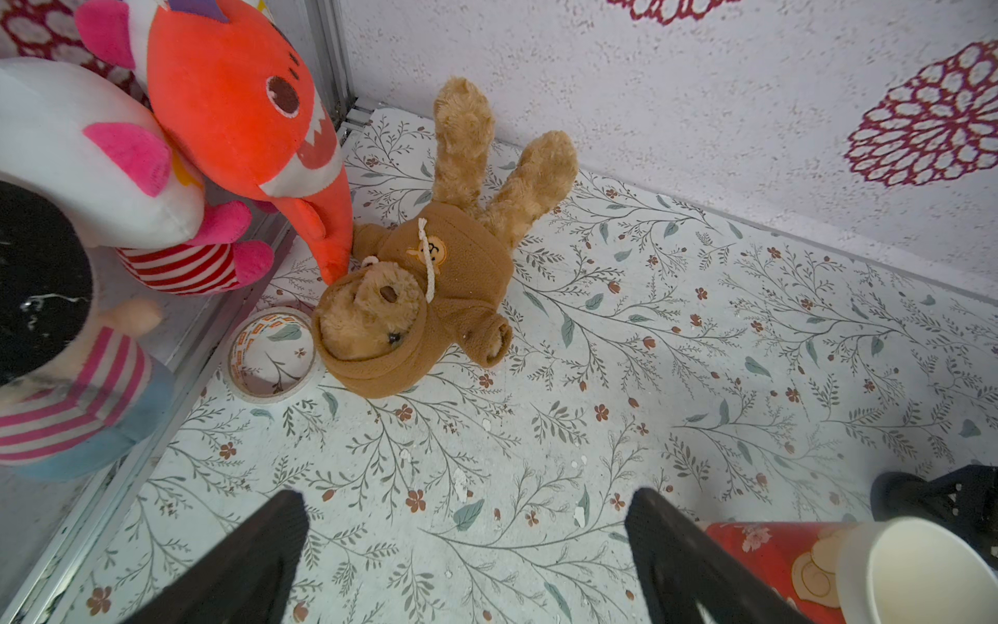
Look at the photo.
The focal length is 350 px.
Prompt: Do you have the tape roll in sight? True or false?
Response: True

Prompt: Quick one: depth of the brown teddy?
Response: 29.6 cm

